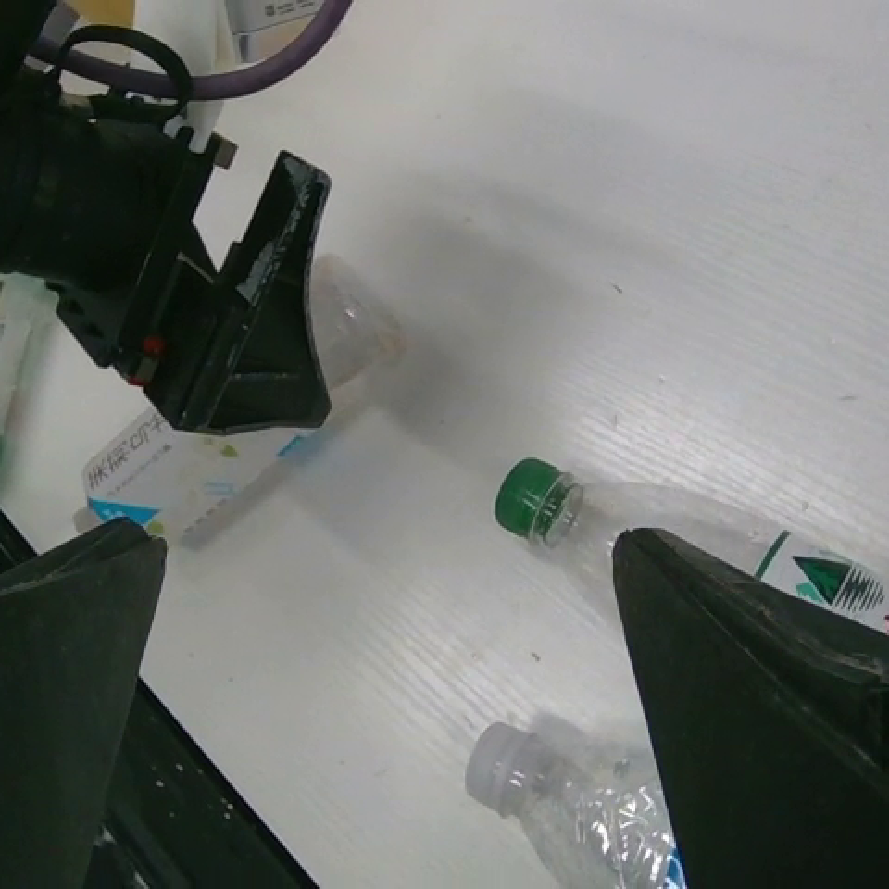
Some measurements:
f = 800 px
The sideways correction needed to align the end effector with the bottle at (586, 801) is 7 cm right.
The bottle at (586, 801) is at a depth of 29 cm.
